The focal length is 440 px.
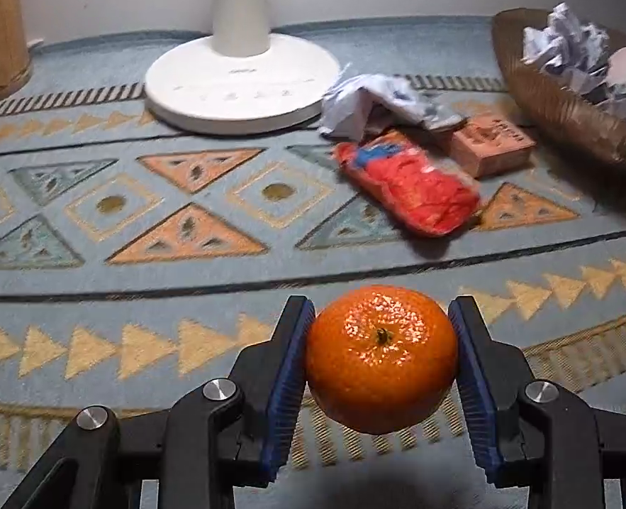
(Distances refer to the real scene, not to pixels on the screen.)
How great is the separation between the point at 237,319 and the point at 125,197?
0.109 meters

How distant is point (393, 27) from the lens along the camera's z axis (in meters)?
0.403

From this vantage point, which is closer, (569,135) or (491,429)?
(491,429)

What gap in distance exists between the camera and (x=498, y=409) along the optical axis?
0.243 ft

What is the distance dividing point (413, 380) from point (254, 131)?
22.5 centimetres

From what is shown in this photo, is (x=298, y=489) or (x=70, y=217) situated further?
(x=70, y=217)

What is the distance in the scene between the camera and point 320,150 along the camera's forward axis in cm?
28.0

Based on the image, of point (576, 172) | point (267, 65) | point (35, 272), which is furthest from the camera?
point (267, 65)

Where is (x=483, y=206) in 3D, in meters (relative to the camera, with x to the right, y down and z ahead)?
(0.104, -0.028, 0.251)

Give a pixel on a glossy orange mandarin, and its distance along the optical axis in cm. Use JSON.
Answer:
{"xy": [381, 368], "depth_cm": 9.5}

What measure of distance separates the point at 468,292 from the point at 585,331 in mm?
67

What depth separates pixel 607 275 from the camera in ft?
0.706

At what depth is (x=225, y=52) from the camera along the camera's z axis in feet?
1.089

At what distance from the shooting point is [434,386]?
9.7 cm

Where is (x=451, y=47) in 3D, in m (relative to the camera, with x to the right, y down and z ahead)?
(0.144, -0.218, 0.407)

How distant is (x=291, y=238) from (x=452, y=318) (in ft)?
0.419

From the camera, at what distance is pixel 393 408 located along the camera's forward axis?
9.6 centimetres

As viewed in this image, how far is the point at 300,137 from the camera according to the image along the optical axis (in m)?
0.288
